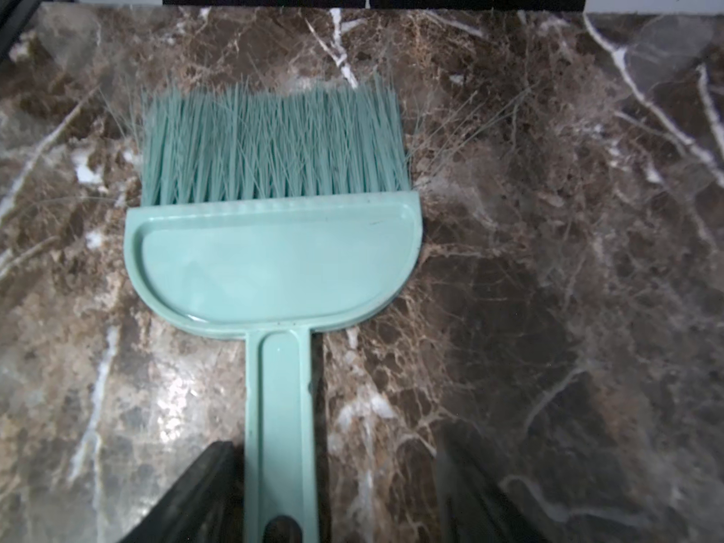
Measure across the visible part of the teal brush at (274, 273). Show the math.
Physical span ≈ 17.7 cm
Opposite edges: (265, 92), (286, 515)
Span in the image = √((286 - 265)² + (515 - 92)²) = 424 px
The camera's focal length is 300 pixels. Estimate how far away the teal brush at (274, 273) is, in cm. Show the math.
Depth = focal length · physical span / span in the image = 300 · 17.7 / 424 = 12.5 cm
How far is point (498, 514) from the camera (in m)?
0.061
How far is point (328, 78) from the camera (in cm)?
17.1
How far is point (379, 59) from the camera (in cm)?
17.8
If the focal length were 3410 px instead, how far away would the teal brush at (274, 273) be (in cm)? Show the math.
Depth = focal length · physical span / span in the image = 3410 · 17.7 / 424 = 142.4 cm
